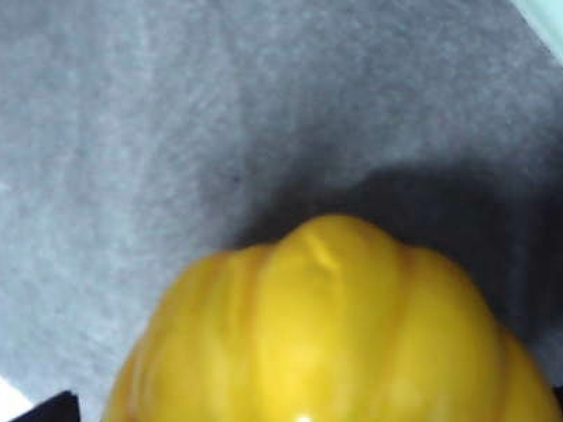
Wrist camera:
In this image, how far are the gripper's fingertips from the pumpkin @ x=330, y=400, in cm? 3.9 centimeters
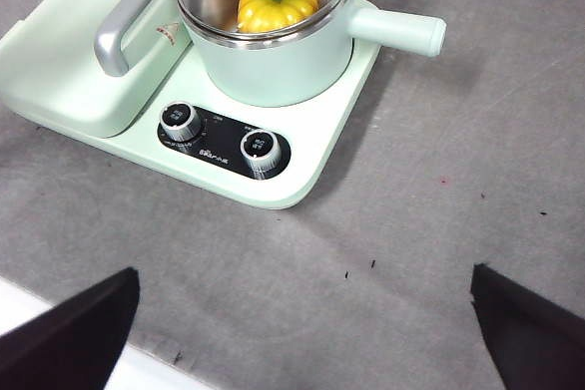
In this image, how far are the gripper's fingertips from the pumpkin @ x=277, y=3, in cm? 35.3 centimeters
